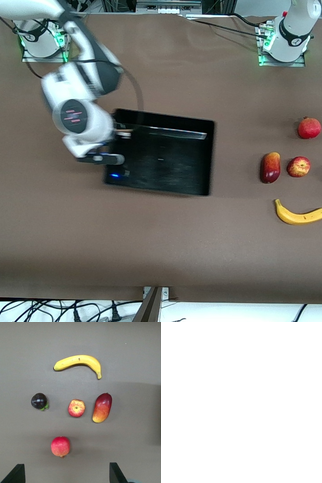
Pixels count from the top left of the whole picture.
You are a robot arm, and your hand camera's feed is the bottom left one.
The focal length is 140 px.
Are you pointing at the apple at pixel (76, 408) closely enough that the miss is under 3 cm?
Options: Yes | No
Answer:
No
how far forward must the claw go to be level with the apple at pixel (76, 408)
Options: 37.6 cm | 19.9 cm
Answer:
37.6 cm
